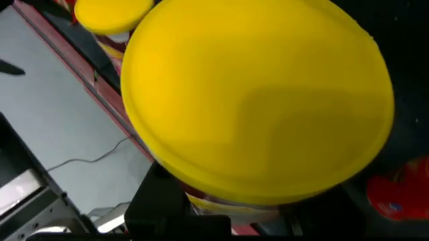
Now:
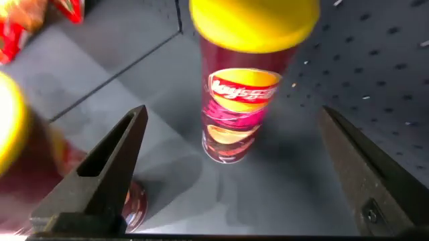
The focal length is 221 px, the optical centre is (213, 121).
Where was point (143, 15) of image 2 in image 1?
out of view
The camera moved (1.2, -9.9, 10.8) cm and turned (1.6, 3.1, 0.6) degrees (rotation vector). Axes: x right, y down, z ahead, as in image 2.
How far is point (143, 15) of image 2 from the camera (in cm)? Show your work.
In image 1: out of view, so can't triangulate
Depth ≈ 44.5 cm
